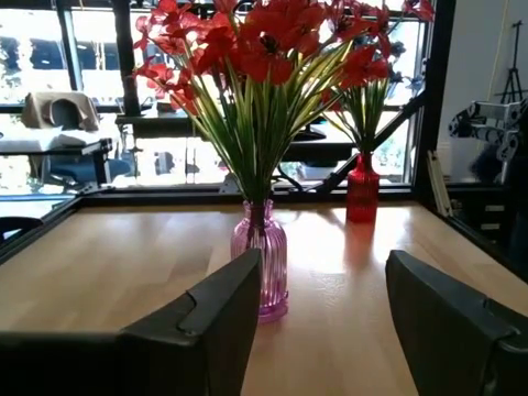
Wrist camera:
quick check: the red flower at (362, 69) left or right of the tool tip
right

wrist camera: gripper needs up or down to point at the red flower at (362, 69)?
up

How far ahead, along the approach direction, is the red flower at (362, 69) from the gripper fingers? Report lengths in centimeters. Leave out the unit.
20.6

